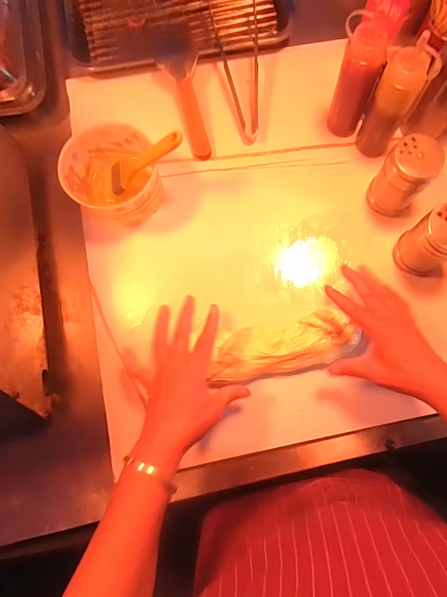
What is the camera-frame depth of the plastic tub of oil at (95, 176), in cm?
47.5
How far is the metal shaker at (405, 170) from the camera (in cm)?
46.6
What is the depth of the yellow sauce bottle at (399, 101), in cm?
45.0
